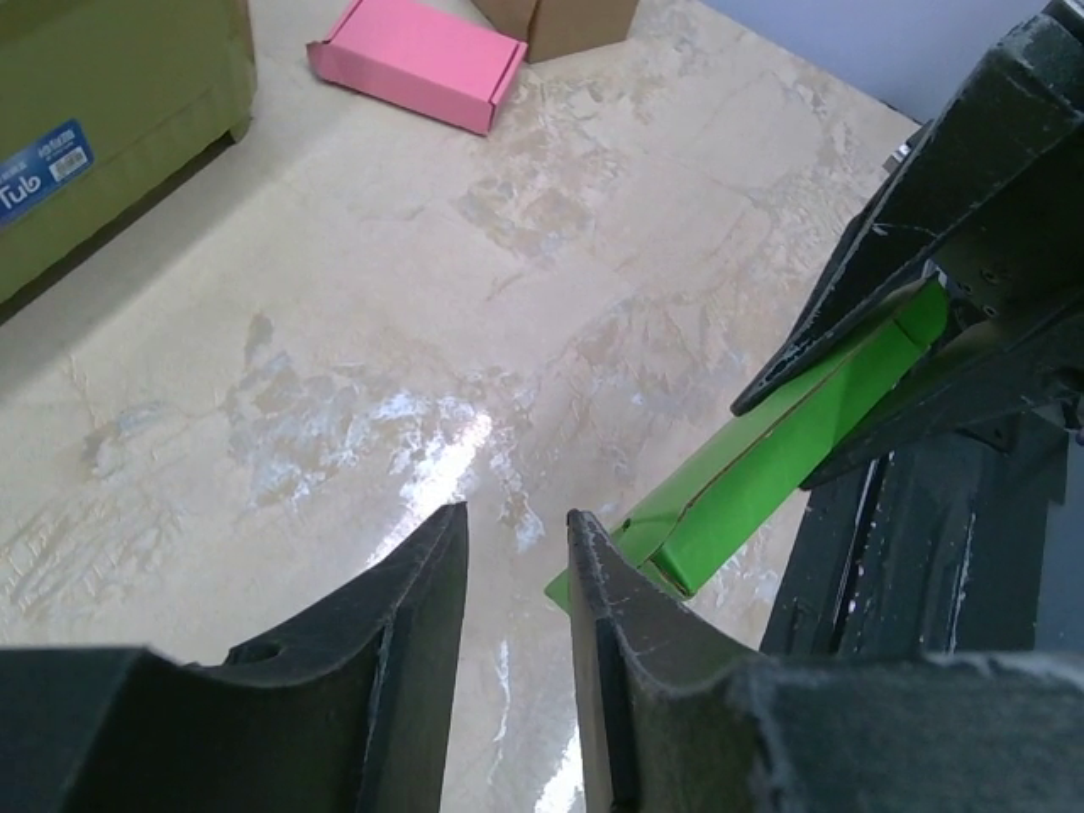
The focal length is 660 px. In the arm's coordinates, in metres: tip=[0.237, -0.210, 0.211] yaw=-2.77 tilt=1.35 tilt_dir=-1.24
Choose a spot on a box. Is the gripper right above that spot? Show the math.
Box: at (771, 466)
Where the gripper would land: (455, 657)
Offset right in the picture ≈ 0.071 m
Offset up in the picture ≈ 0.023 m
Picture right, in the arm's axes = (cos(yaw), sin(yaw)) = (cos(-2.77), sin(-2.77)) = (-0.932, -0.363)
Picture up, in the arm's axes = (-sin(yaw), cos(yaw)) = (0.363, -0.932)
Move = offset right * picture right + offset up * picture up = 0.071 * (-0.932, -0.363) + 0.023 * (0.363, -0.932) = (-0.058, -0.047) m
New position = tip + move = (0.237, -0.210) + (-0.058, -0.047) = (0.179, -0.257) m
Length of the move = sqrt((-0.058)^2 + (-0.047)^2) = 0.075 m
Lined up (within 0.02 m)? 0.075 >= 0.02, so no
